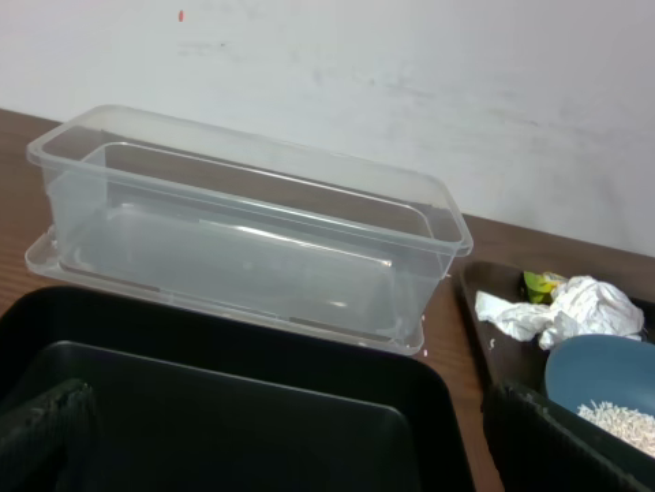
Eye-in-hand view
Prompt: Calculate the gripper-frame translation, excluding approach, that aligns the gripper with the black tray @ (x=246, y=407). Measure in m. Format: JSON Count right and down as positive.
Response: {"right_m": -0.027, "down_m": 0.142}

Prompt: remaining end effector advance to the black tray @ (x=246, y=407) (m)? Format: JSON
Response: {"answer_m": 0.136}

